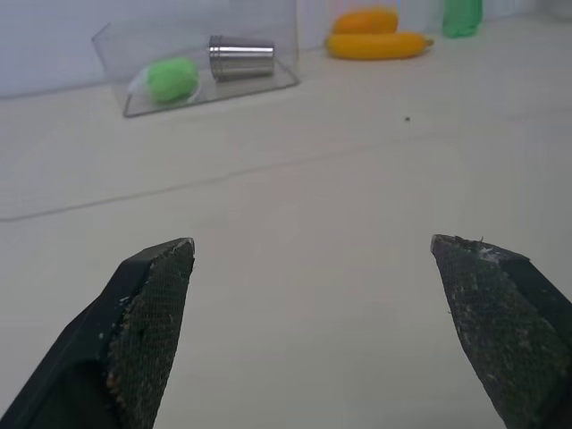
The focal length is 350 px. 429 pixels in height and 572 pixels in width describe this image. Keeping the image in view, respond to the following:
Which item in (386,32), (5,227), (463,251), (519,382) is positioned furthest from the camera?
(386,32)

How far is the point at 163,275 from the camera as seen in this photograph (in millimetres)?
79

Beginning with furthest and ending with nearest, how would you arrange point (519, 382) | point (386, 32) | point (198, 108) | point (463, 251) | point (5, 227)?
point (386, 32)
point (198, 108)
point (5, 227)
point (463, 251)
point (519, 382)

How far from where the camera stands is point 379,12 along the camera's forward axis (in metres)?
0.616

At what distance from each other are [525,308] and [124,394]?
2.90 inches

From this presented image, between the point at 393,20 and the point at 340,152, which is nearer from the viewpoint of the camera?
the point at 340,152

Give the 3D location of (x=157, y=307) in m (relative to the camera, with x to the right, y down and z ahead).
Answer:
(-0.028, 0.020, 0.075)

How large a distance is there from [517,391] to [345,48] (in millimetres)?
590

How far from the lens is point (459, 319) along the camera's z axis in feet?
0.283

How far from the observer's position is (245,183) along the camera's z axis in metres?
0.299

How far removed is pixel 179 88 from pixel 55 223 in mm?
266

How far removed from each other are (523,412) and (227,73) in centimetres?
54.3

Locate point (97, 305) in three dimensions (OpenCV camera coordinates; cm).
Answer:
(-3.5, 1.7, 6.5)

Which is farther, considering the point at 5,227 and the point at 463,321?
the point at 5,227

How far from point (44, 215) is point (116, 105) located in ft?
0.895

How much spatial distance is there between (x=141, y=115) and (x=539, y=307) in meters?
0.486

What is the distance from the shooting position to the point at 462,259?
8.7 centimetres

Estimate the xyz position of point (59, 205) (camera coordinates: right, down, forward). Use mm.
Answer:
(-196, -8, 301)

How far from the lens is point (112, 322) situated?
61 millimetres

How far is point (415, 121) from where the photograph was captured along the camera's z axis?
14.27 inches

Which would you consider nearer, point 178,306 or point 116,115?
point 178,306

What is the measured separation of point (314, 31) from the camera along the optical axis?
0.641 meters

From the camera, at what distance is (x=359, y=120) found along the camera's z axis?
0.380m
